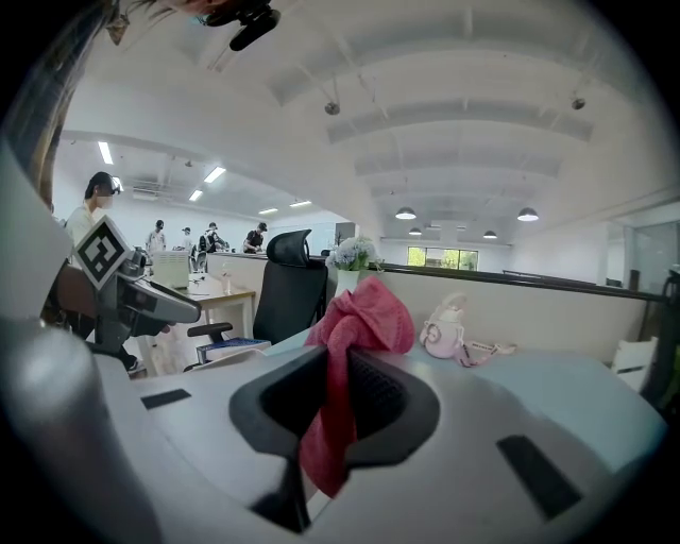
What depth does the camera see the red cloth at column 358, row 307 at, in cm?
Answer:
10.9 cm.
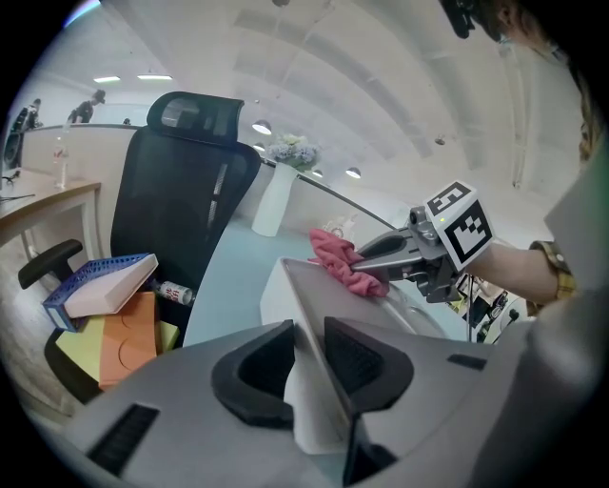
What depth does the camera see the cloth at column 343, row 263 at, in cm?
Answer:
20.3 cm.
